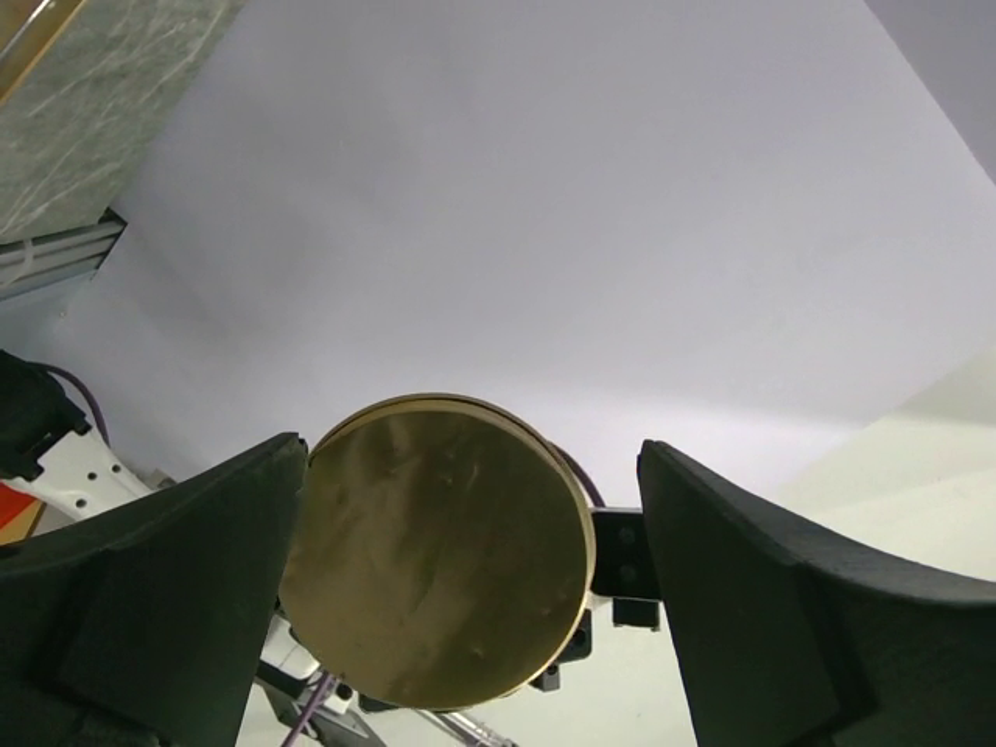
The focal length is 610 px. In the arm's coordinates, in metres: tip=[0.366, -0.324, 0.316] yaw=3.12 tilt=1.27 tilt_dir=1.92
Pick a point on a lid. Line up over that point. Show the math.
Lid: pixel (436, 545)
Where the gripper would land: (471, 449)
Offset right in the image ≈ -0.028 m
Offset up in the image ≈ 0.001 m
Image right, in the arm's axes = (cos(yaw), sin(yaw)) = (cos(3.12), sin(3.12)) = (-1.000, 0.022)
Image up, in the arm's axes = (-sin(yaw), cos(yaw)) = (-0.022, -1.000)
Move = offset right * image right + offset up * image up = -0.028 * (-1.000, 0.022) + 0.001 * (-0.022, -1.000) = (0.028, -0.002) m
New position = tip + move = (0.366, -0.324) + (0.028, -0.002) = (0.394, -0.326) m
Distance to move = sqrt(0.028^2 + (-0.002)^2) = 0.028 m
Lined up before moving (within 0.02 m)? 0.028 >= 0.02, so no
